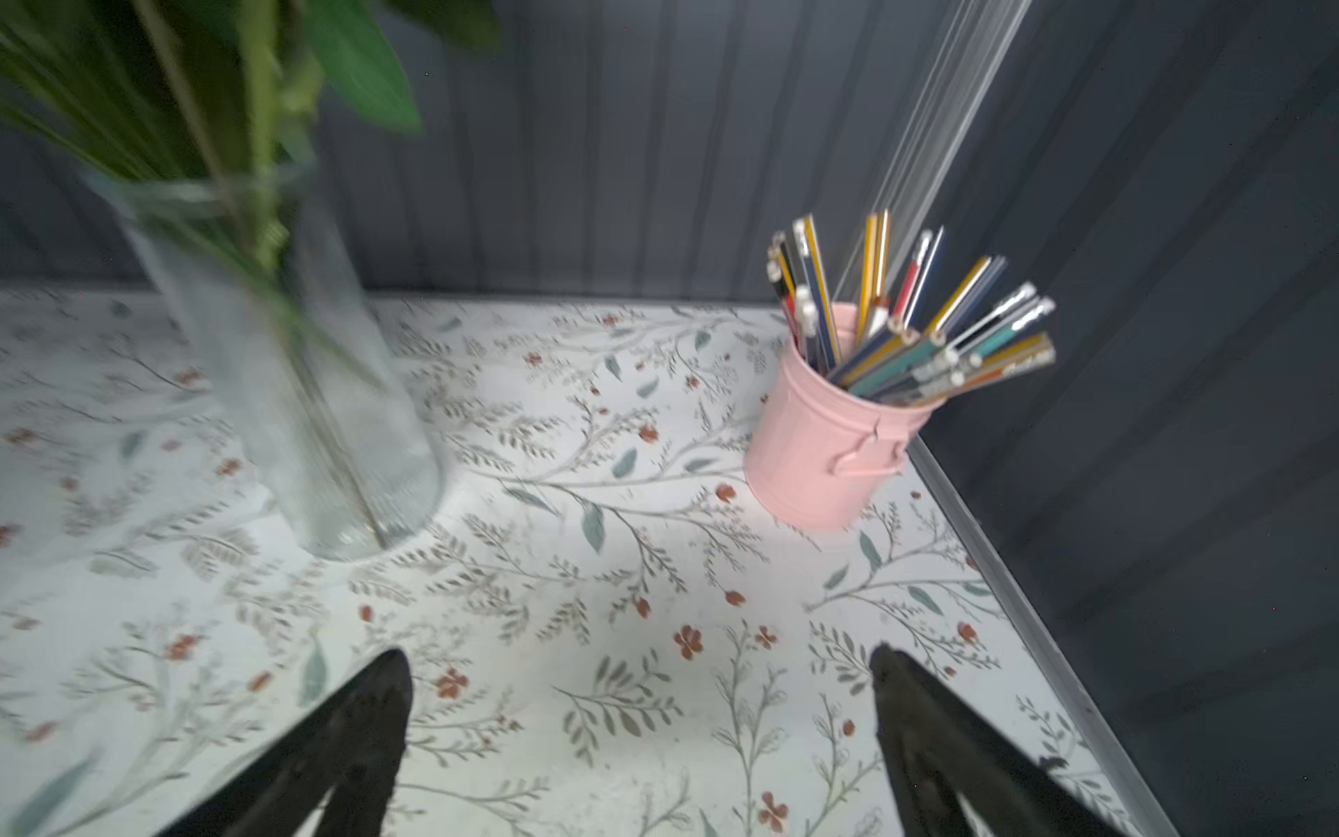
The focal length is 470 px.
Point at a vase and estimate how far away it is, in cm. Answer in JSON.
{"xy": [281, 326], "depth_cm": 19.7}
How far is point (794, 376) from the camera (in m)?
0.273
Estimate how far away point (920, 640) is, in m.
0.283
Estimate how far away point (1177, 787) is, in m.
0.252
